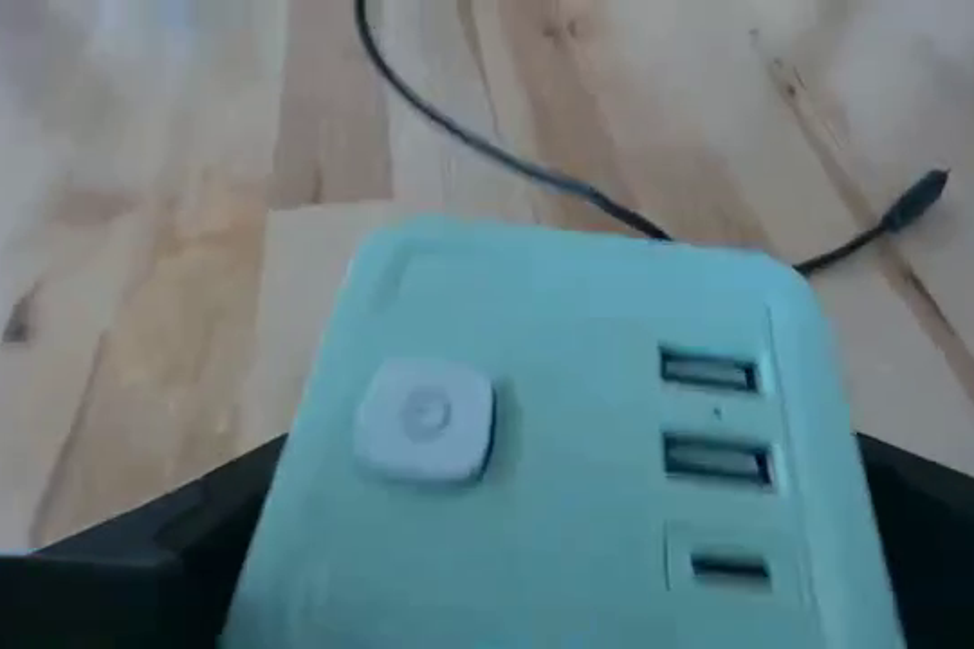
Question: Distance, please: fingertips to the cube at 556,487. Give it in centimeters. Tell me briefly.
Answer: The cube at 556,487 is located 4.8 centimeters from the end effector's fingertips.

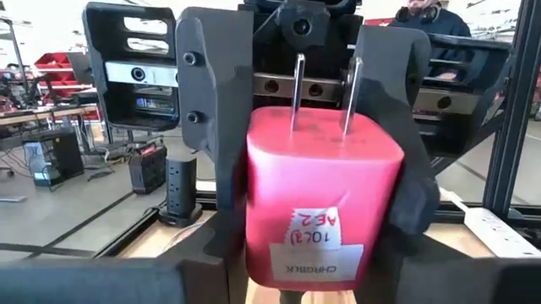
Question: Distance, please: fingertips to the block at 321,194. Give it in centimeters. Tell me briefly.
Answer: The block at 321,194 is located 4.9 centimeters from the end effector's fingertips.

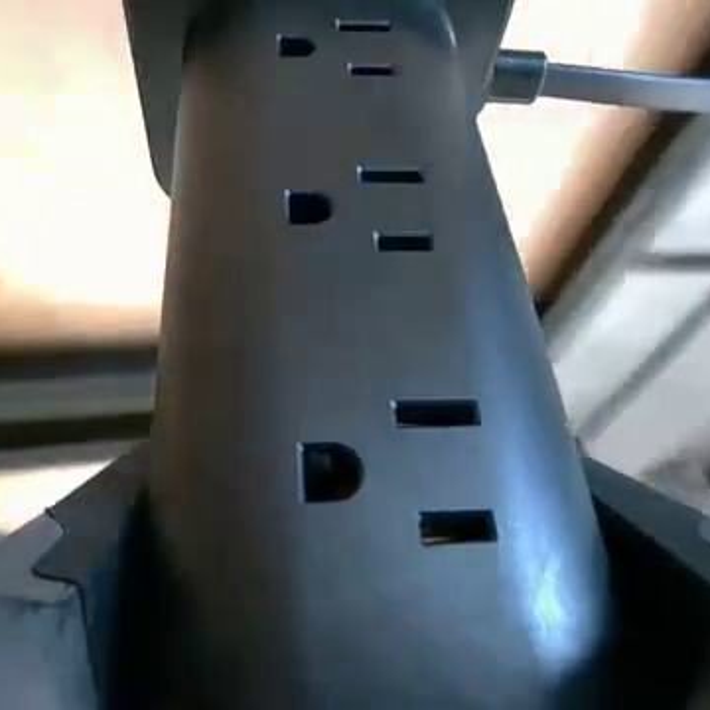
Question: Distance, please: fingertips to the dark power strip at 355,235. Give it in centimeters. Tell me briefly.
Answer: The dark power strip at 355,235 is located 4.2 centimeters from the end effector's fingertips.

